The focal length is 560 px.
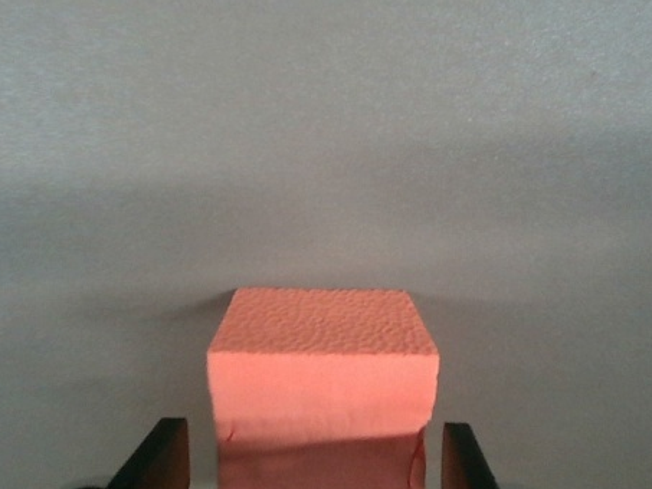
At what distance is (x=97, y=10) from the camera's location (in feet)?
0.57

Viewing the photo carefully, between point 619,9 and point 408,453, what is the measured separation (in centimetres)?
15.2

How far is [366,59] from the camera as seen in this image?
0.581 ft

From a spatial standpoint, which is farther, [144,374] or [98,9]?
[144,374]

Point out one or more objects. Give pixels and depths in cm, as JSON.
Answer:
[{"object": "orange block", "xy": [321, 377], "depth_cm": 13.8}]

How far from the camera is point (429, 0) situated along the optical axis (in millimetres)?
174

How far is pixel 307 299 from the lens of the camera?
0.18 meters

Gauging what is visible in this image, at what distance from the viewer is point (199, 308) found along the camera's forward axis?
0.633ft

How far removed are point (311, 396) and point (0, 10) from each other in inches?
5.87

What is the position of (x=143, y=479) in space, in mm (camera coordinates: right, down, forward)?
(-40, 52, 124)

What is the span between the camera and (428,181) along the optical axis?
18.5cm

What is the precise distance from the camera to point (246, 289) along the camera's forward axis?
19.0 centimetres

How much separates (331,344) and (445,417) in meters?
0.08

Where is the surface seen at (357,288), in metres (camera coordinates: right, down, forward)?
(0.011, 0.015, 0.192)

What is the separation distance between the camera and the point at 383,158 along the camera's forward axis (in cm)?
18.3

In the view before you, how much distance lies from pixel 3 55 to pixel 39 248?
61 millimetres

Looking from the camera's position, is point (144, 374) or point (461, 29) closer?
point (461, 29)
